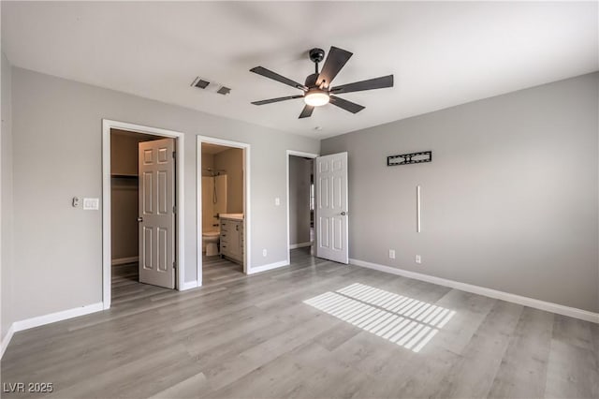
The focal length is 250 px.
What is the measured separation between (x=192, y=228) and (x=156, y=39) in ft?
7.75

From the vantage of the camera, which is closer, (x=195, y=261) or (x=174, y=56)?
(x=174, y=56)

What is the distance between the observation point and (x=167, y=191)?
11.7 feet

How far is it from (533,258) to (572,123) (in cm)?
154

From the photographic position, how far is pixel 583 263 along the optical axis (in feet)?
8.75

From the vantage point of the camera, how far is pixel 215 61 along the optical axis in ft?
7.84

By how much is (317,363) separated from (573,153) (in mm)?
3402

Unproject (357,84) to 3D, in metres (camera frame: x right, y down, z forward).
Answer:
(0.48, -0.95, 2.10)

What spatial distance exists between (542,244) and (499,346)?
1.48 meters

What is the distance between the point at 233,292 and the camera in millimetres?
3422

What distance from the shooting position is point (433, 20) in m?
1.86

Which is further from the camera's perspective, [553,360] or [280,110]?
[280,110]

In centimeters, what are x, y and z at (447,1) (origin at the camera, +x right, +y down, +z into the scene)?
(99, -132, 169)

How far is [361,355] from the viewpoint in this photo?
2.05 meters

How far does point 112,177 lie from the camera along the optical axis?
193 inches

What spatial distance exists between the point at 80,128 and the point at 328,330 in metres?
3.40

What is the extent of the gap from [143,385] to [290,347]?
108 cm

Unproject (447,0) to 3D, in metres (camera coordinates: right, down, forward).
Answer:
(0.99, -1.32, 1.68)

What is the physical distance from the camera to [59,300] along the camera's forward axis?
104 inches

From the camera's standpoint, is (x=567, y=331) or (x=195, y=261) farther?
(x=195, y=261)

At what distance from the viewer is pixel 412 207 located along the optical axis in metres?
4.01

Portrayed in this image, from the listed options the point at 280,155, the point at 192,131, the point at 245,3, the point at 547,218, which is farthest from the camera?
the point at 280,155

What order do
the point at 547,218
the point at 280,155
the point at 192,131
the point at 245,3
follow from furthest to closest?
the point at 280,155 → the point at 192,131 → the point at 547,218 → the point at 245,3
